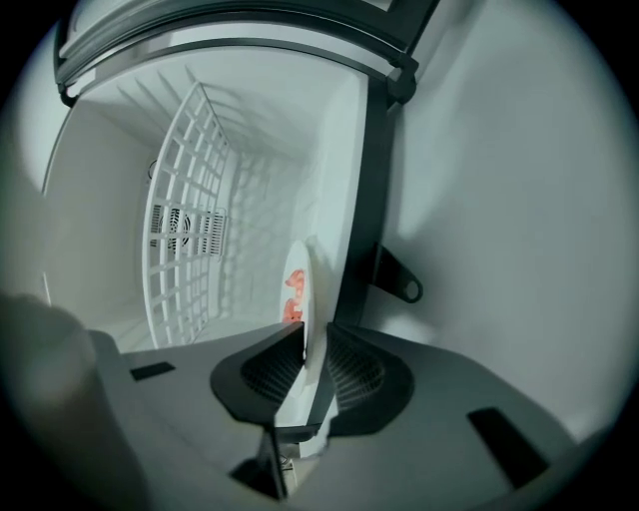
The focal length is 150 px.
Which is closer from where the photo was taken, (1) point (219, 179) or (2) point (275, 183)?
(1) point (219, 179)

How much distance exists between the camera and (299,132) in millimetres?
185

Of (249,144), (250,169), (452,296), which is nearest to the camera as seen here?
(452,296)

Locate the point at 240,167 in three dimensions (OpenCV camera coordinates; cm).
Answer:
(-15.4, -16.7, 25.6)

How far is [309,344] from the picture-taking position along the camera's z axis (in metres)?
0.10

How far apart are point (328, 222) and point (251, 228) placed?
21.1cm

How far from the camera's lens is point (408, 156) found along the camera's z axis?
0.364ft

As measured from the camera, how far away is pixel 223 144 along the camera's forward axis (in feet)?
0.65

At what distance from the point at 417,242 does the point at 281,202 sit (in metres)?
0.25

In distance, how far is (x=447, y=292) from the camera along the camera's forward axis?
0.243 ft

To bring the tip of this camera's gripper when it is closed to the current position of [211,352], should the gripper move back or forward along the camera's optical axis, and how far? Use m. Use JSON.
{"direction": "back", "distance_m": 0.053}

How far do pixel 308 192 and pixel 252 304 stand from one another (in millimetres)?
247

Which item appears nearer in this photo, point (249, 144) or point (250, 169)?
point (249, 144)

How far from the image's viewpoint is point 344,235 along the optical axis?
0.336ft

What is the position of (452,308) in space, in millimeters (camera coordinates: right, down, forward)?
(80, 34, 69)

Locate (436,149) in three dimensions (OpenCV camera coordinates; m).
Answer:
(0.089, -0.077, 0.083)

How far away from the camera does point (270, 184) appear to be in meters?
0.27

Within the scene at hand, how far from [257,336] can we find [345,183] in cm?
11.7

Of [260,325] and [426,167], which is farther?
[260,325]

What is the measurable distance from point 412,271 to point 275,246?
24.6 cm

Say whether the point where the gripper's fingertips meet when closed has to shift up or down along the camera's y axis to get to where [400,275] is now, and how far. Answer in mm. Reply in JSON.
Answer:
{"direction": "up", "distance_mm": 38}

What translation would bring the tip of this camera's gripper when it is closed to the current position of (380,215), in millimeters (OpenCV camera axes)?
(55, -81, 3)

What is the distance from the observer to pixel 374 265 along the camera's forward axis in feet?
0.35

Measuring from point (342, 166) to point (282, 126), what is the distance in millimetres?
145

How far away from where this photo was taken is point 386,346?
0.222 feet

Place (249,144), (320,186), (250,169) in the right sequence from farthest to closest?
(250,169) → (249,144) → (320,186)

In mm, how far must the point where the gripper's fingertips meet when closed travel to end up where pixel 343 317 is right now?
31
